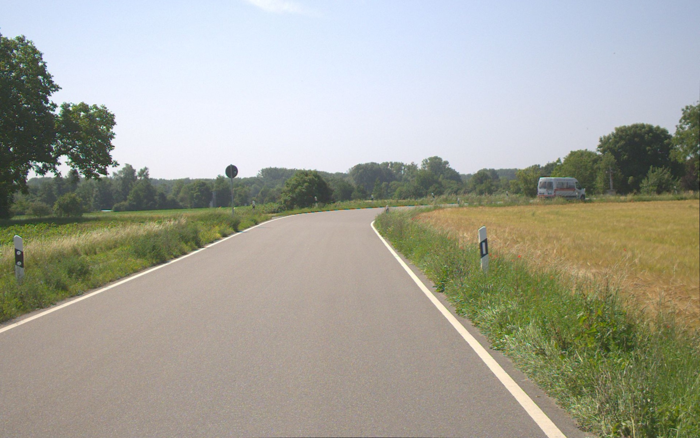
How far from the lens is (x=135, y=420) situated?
28.4 ft

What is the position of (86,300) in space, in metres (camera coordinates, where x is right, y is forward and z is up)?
(-3.96, 18.97, -1.30)

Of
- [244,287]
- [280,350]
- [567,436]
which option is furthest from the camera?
[244,287]

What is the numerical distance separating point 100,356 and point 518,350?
13.3 feet

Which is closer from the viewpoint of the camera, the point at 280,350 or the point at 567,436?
the point at 567,436

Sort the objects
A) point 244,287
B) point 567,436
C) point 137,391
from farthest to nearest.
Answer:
1. point 244,287
2. point 137,391
3. point 567,436

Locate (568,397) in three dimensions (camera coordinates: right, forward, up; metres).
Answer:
(1.63, 9.20, -1.34)

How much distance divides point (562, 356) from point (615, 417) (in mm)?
2433

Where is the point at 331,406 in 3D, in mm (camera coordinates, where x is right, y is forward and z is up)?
(-121, 9179, -1400)

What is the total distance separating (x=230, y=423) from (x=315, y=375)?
2.34 metres

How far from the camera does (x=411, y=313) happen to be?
16.5 meters

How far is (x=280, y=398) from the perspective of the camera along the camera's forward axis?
9474mm

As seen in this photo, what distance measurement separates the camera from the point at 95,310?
17.4 meters

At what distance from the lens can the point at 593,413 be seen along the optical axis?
843 cm

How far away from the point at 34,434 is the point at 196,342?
5.00m

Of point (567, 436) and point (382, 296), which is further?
point (382, 296)

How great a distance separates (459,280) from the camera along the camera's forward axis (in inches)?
786

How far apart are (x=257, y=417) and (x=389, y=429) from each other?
39.7 inches

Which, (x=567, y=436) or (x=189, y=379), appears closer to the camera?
(x=567, y=436)

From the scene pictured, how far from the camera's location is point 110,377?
1080cm

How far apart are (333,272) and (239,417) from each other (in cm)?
1633

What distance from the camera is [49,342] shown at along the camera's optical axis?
13626 mm

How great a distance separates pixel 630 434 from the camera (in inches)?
298
